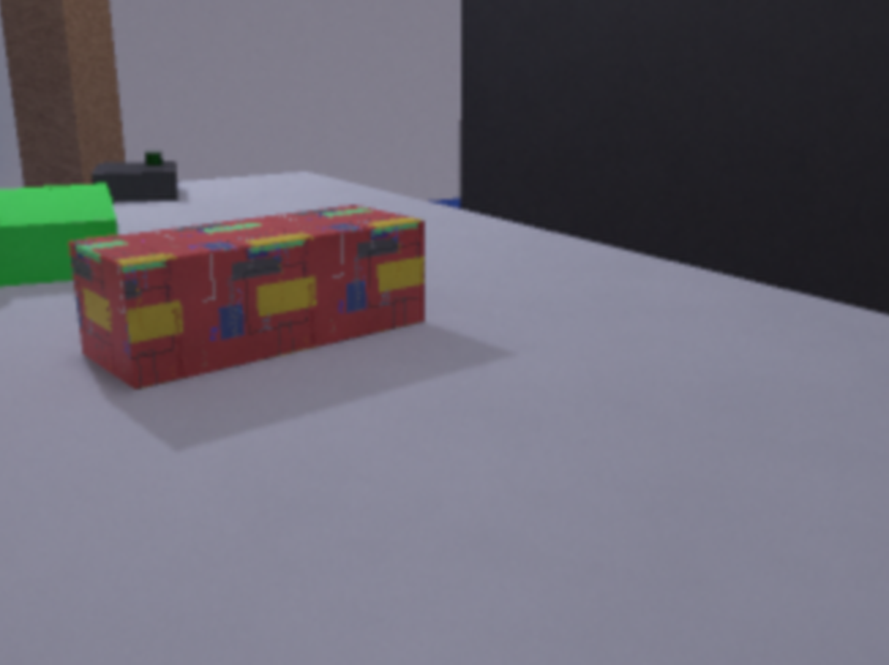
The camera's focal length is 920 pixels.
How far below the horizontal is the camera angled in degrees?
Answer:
17
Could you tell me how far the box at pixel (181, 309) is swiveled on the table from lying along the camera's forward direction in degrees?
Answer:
49
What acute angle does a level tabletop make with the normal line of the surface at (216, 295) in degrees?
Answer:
0
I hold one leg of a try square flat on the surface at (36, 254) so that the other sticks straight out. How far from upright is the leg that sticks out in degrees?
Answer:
90
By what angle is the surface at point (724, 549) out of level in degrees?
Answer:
0
